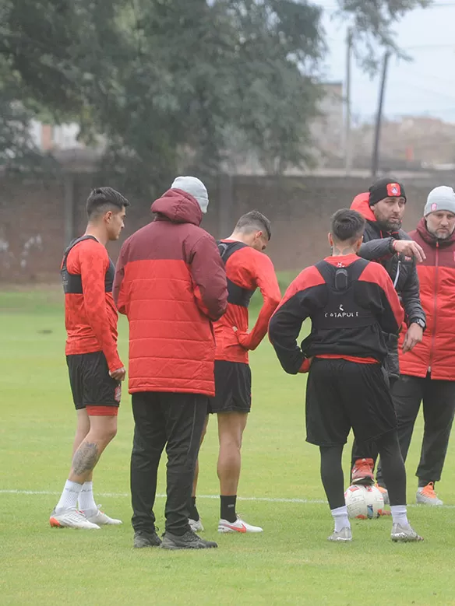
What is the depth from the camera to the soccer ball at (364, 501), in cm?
1767.2
